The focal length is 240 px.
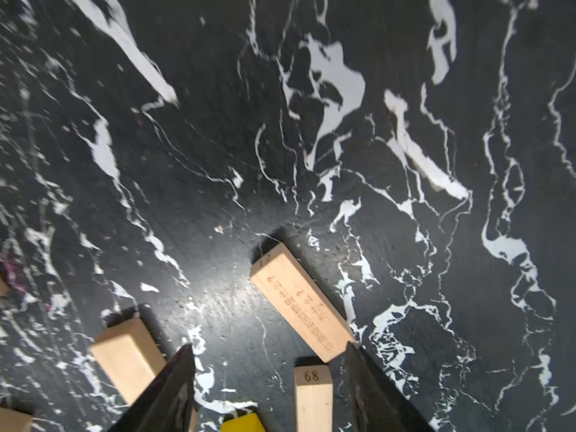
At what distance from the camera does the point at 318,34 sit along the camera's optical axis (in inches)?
4.64

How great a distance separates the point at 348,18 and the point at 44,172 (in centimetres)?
17.6

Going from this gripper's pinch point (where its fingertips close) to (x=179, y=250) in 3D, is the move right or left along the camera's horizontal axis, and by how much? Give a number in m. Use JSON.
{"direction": "left", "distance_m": 0.061}

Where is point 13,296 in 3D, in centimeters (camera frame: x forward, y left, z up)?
(14.4, 17.8, -4.9)

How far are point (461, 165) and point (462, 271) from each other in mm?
64

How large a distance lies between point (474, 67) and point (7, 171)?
0.253 metres

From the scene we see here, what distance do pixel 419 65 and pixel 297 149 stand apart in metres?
0.071

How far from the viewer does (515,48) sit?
0.415 feet

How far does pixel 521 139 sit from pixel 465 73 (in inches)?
1.89

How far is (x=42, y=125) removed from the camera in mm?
119

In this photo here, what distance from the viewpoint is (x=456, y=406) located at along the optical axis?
0.645 ft

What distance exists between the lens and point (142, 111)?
0.121 meters

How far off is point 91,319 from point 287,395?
0.484ft

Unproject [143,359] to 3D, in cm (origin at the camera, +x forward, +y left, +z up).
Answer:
(14.6, 9.2, -8.5)

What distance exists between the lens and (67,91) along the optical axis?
0.116 meters

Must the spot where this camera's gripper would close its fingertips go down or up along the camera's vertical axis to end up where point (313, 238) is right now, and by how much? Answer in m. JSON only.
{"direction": "up", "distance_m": 0.039}

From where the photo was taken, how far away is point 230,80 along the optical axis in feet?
0.395

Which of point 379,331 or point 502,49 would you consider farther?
point 379,331

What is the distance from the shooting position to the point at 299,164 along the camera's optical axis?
13.4 centimetres

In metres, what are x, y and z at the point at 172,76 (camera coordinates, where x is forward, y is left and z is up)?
(0.118, 0.058, 0.065)

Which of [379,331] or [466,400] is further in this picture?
[466,400]

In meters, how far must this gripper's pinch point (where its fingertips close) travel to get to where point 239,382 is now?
0.106

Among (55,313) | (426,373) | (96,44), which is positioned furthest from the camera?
(426,373)

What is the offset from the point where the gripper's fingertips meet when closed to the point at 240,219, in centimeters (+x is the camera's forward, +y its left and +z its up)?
(4.6, 2.3, 5.0)

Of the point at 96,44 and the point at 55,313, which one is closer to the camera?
the point at 96,44

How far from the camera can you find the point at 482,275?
16.3 centimetres

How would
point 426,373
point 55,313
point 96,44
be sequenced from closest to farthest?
1. point 96,44
2. point 55,313
3. point 426,373
